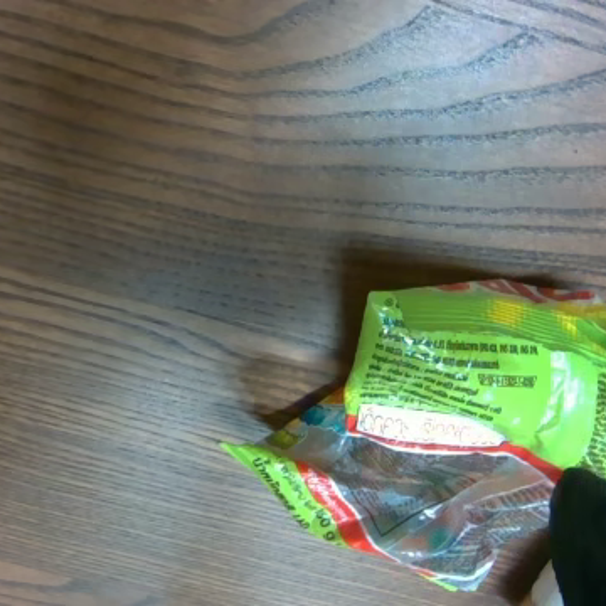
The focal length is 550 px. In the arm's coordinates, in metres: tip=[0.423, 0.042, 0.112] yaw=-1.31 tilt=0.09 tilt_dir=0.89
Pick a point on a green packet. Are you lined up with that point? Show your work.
Green packet: at (499, 369)
Going straight down, the gripper lands at: (270, 274)
Error right in the picture ≈ 0.068 m
Error up in the picture ≈ -0.009 m
Picture right, in the arm's axes = (cos(yaw), sin(yaw)) = (cos(-1.31), sin(-1.31)) = (0.258, -0.966)
Picture up, in the arm's axes = (-sin(yaw), cos(yaw)) = (0.966, 0.258)
Move = error right × picture right + error up × picture up = 0.068 × (0.258, -0.966) + (-0.009) × (0.966, 0.258) = (0.009, -0.068) m
New position = tip + move = (0.423, 0.042) + (0.009, -0.068) = (0.432, -0.026) m
Distance to move = √(0.009² + (-0.068)²) = 0.069 m
Lined up (within 0.02 m)? 0.069 ≥ 0.02, so no
